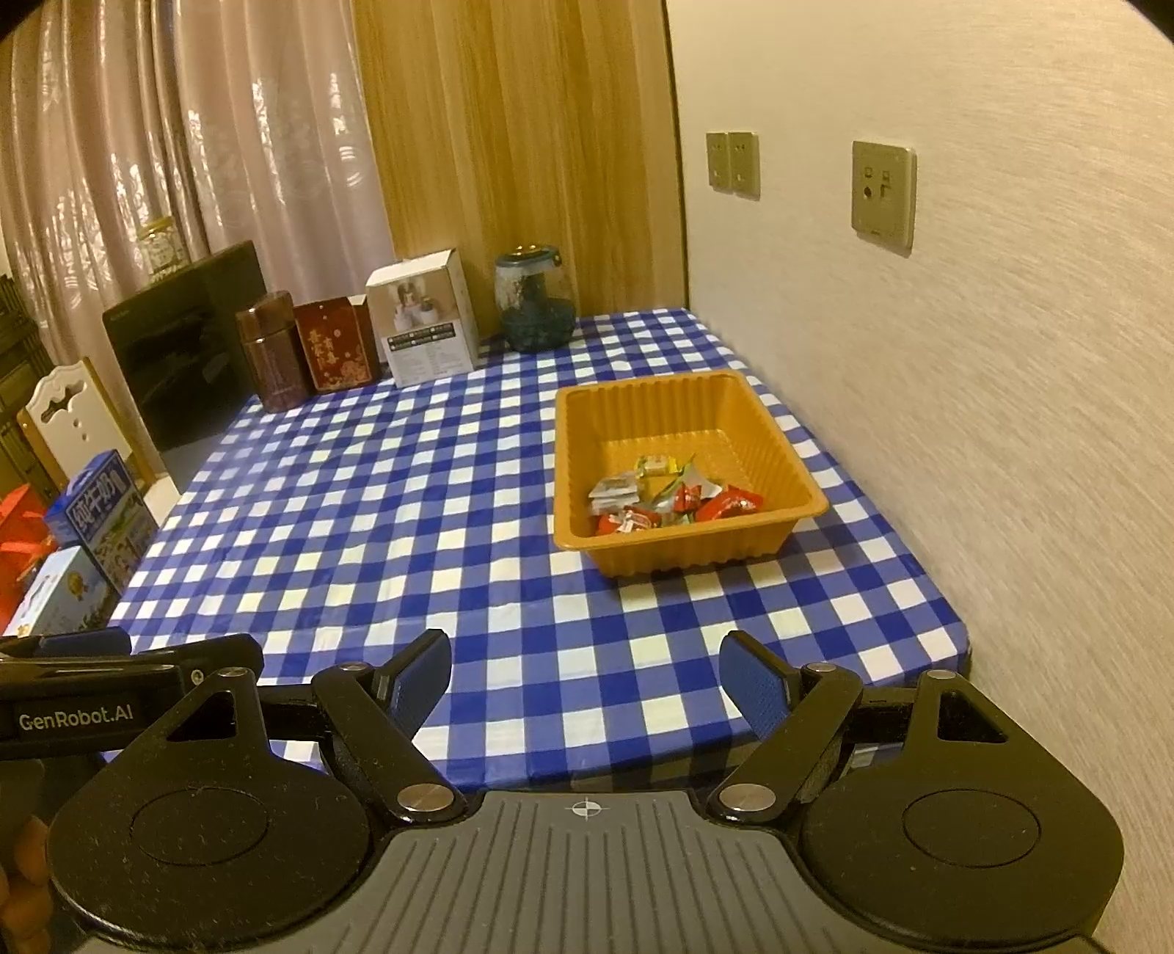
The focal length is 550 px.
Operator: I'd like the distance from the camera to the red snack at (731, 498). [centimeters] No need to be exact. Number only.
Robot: 47
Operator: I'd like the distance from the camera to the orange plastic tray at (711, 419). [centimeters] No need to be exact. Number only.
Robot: 62
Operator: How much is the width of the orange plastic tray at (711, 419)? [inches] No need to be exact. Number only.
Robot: 9
